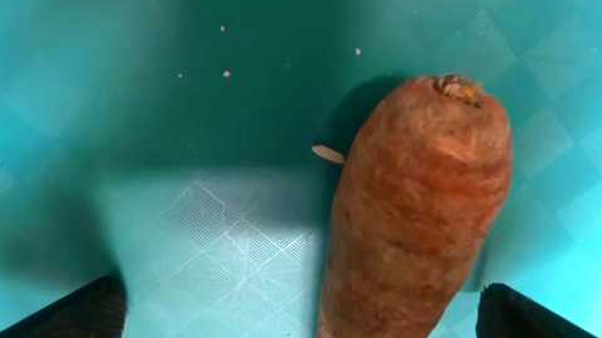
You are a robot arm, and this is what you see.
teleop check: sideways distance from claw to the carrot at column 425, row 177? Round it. 0.02 meters to the right.
